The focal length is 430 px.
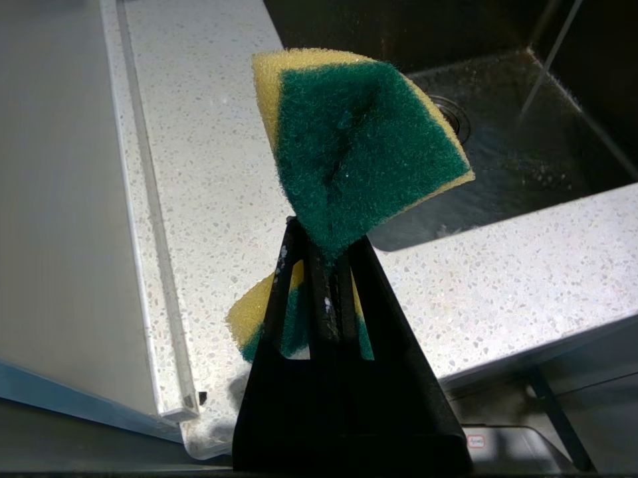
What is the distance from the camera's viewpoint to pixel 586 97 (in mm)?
739

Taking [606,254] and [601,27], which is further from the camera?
[601,27]

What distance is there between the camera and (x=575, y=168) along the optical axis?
0.694m

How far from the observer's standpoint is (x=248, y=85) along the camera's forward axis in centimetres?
43.2

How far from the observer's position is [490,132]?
716 millimetres

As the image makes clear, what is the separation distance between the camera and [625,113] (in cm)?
68.6

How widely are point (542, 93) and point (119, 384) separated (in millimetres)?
800

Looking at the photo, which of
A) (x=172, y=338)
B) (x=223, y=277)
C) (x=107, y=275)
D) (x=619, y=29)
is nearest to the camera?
(x=107, y=275)

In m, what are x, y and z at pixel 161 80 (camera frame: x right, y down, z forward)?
(-0.160, -0.160, 0.424)

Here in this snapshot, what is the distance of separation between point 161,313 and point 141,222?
0.074 meters

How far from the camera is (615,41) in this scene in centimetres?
67.1

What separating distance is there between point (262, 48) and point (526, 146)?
46.4 centimetres

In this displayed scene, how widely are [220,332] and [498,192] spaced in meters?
0.503

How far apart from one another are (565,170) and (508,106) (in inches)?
5.61

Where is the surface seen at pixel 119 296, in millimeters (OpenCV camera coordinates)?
(-113, 33, 236)

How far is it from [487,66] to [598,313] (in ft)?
1.887

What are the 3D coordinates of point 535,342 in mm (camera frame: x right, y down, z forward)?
(155, 75, 323)

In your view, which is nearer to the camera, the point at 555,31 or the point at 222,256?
the point at 222,256

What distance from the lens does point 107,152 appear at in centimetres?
28.9

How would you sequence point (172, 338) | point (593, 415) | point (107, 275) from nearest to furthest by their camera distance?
point (107, 275)
point (172, 338)
point (593, 415)

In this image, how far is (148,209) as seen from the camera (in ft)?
1.028

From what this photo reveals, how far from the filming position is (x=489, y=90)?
2.483 feet
